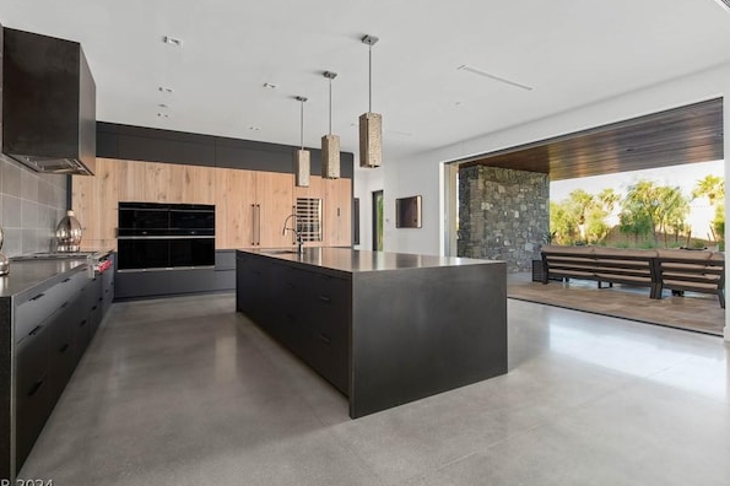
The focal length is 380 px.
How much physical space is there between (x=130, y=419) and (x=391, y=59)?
335 cm

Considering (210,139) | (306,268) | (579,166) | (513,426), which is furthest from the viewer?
(579,166)

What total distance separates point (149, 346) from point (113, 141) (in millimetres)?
3693

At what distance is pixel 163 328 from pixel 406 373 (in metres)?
2.96

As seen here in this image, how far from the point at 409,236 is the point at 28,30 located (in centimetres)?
638

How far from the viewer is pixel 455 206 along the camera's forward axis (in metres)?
7.47

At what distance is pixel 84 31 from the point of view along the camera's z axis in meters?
3.02

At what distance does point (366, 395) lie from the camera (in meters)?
2.10

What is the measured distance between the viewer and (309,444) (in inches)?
71.3

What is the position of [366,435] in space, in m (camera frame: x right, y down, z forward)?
(0.01, 0.93, 1.89)

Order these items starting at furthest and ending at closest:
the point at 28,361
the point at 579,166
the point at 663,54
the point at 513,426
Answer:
1. the point at 579,166
2. the point at 663,54
3. the point at 513,426
4. the point at 28,361

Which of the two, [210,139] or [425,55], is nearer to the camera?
[425,55]

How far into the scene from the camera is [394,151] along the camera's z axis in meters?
7.65

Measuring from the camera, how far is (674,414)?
6.77ft

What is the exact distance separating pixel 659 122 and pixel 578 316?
2.84 meters

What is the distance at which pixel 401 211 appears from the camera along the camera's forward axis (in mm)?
8290

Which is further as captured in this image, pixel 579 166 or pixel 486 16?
pixel 579 166

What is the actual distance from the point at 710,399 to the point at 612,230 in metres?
8.98

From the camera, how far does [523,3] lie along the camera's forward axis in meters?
2.65

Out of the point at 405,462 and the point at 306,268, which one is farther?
the point at 306,268

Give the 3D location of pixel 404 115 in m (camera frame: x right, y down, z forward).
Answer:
(0.54, -1.76, 5.29)

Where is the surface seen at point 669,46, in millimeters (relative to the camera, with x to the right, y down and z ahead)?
(2594, -1679, 3211)

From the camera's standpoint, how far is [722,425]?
1.94m
